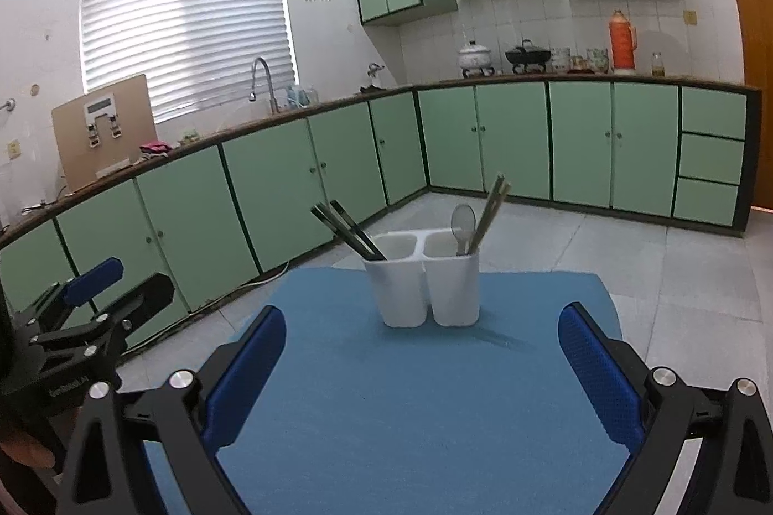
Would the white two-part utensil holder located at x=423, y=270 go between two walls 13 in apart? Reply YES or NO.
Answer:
YES
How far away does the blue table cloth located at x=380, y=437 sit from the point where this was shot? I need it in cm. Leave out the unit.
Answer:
29.8
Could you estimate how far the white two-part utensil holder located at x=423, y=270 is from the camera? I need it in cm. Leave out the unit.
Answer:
42.2
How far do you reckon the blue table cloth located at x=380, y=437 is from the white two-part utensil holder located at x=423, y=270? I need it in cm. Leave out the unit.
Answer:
21.0
